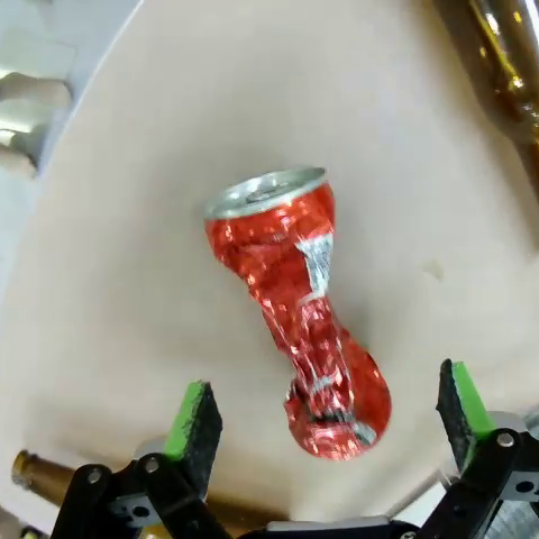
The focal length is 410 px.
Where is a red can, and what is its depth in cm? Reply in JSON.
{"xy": [295, 309], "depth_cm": 14.9}
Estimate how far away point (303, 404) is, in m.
0.17
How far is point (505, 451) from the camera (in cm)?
8.7
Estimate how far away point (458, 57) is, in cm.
16.3
